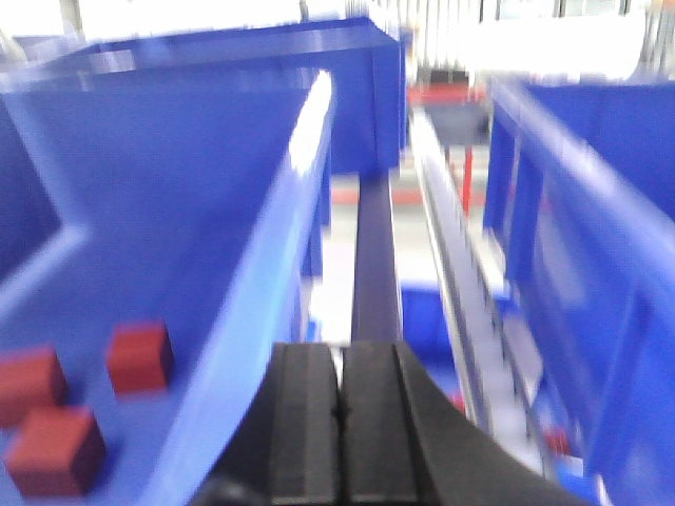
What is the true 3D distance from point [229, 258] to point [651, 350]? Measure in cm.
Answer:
roughly 37.2 centimetres
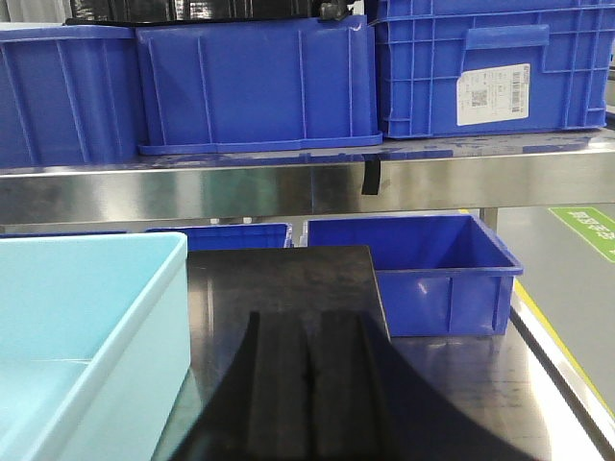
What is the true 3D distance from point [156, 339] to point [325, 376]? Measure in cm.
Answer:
roughly 20.9 centimetres
